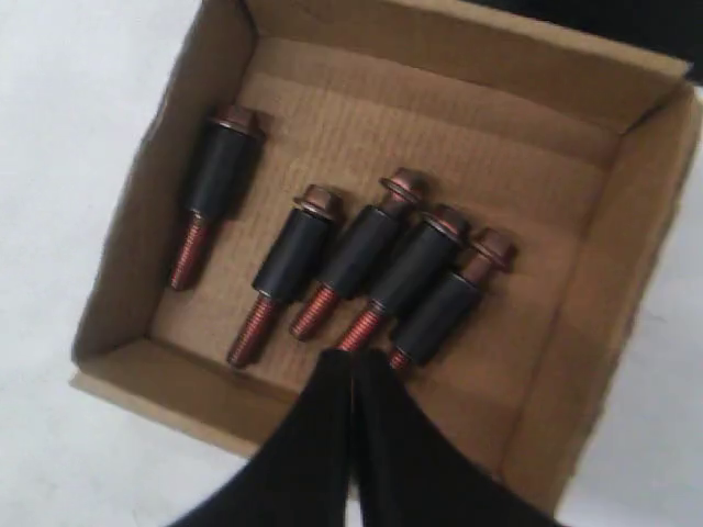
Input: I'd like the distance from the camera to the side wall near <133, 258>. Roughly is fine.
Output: 19 centimeters
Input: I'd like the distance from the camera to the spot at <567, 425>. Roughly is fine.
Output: 18 centimeters
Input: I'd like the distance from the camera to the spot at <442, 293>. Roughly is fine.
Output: 19 centimeters
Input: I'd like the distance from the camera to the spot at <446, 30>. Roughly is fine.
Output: 18 centimeters
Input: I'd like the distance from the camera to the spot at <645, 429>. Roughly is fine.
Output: 20 centimeters
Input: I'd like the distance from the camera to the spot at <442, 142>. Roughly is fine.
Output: 21 centimeters
